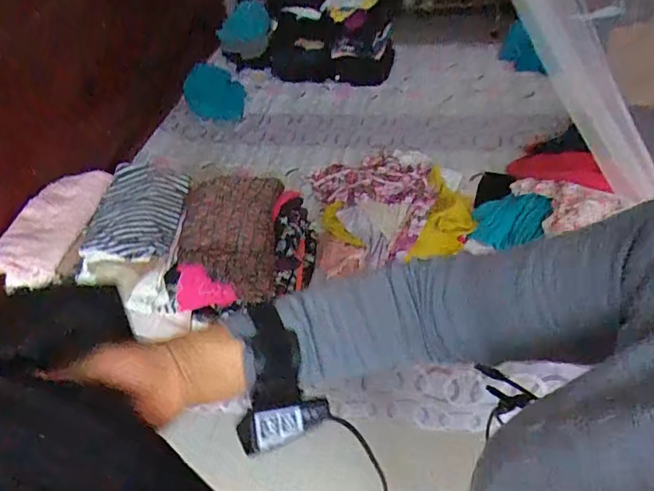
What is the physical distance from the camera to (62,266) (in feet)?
3.526

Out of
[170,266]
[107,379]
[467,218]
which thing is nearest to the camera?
[107,379]

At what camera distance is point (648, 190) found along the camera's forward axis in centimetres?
112.7

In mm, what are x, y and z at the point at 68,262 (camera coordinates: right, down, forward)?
(-580, 38, 1088)

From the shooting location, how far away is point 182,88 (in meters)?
1.857

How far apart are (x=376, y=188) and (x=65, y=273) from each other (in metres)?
0.830

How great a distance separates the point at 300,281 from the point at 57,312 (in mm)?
591

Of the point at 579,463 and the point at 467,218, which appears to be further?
the point at 467,218

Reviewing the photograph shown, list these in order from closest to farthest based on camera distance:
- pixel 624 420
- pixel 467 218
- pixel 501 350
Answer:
pixel 624 420 < pixel 501 350 < pixel 467 218

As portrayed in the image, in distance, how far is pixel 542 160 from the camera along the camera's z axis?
1312 mm

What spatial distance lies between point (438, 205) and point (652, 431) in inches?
44.67

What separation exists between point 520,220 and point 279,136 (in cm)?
95.2

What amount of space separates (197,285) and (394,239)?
510 millimetres

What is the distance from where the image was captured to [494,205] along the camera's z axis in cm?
124.1

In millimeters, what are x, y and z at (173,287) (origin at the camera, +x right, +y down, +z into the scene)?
(-338, 92, 1064)

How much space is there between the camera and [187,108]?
1.908 m

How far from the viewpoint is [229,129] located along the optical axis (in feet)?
6.125

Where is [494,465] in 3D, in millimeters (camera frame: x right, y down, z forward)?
(85, 112, 247)

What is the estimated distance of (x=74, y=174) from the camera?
1.265m

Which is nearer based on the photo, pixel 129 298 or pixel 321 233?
pixel 129 298

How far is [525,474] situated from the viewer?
8.97 inches

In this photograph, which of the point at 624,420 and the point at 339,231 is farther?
the point at 339,231

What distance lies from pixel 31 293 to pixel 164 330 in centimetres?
32.7
